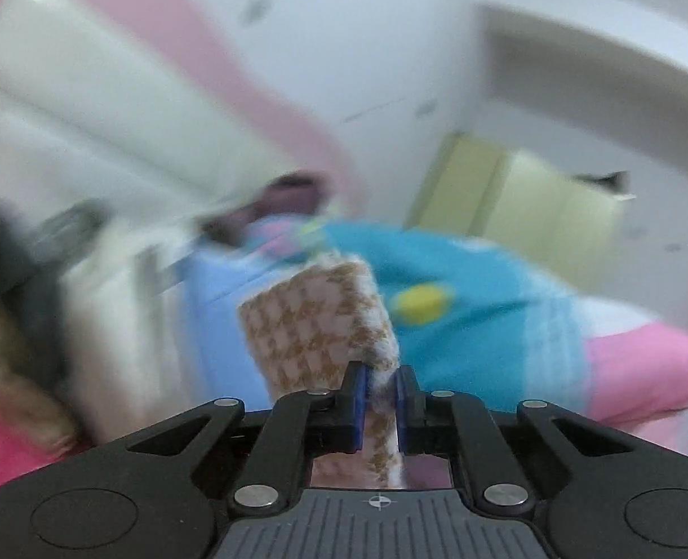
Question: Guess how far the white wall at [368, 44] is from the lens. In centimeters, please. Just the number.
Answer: 128.6

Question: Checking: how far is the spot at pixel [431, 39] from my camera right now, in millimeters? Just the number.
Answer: 1589

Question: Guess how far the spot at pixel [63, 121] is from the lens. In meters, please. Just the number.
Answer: 0.588

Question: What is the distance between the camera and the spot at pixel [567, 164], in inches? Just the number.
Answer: 91.7

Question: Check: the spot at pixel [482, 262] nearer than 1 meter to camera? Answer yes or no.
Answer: Yes.

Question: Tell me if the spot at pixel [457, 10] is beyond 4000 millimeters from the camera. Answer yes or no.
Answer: No.

